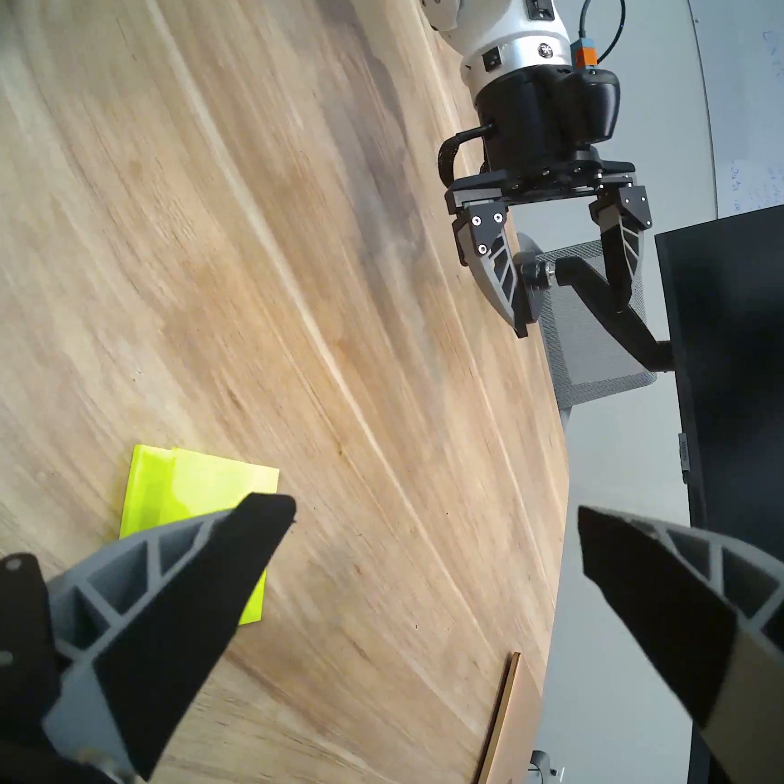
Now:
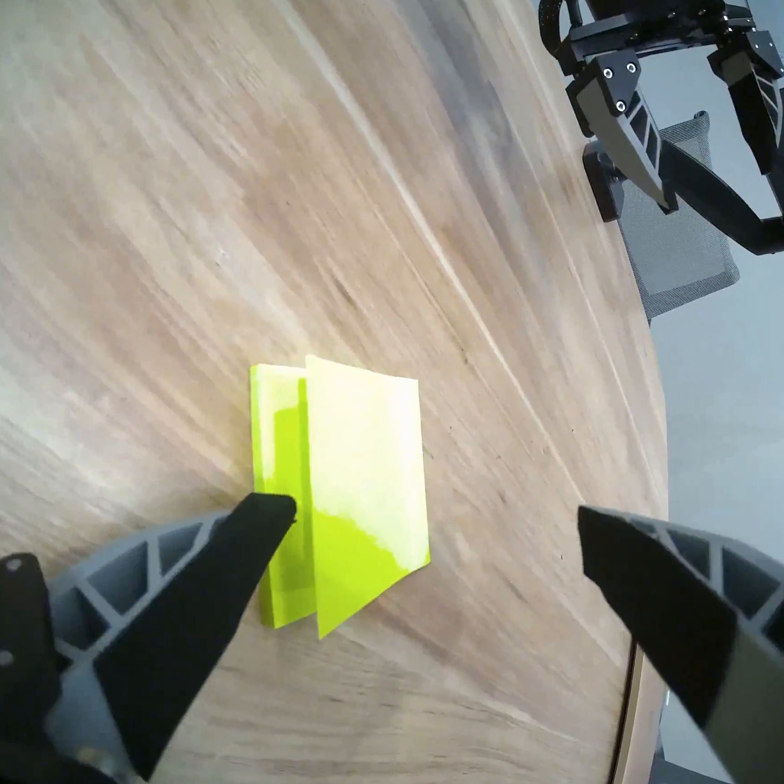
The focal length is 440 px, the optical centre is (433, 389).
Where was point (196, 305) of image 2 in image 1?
[112, 410]
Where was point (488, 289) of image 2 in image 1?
[375, 392]
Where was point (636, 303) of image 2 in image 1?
[547, 395]
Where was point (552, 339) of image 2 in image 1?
[437, 433]
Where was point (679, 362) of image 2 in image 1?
[603, 445]
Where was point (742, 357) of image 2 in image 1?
[661, 449]
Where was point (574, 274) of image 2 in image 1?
[474, 374]
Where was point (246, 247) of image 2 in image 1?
[158, 366]
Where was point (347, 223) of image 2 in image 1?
[247, 344]
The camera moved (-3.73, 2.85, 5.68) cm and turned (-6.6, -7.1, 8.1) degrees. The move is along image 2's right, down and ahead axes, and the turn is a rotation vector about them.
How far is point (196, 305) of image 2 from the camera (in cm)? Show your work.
Match in image 1: (112, 410)
Lens distortion: too large to triangulate
Depth ≈ 11.9 cm
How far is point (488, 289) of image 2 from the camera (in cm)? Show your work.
Match in image 1: (375, 392)
Lens distortion: small
Without the rotation = (375, 392) rotated by (6.6, 7.1, -8.1) degrees = (427, 346)
Parallax in x = 427 - 488 = -61 px
Pixels from centre = 427 - 433 = -6 px
Depth = (focal length * move right - pixels from centre * move ahead) / parallax = (440 * (-3.73) - (-6) * 5.68) / (-61) = (-1641.2 - (-34.08)) / (-61) = -1607.12 / (-61) = 26.3 cm
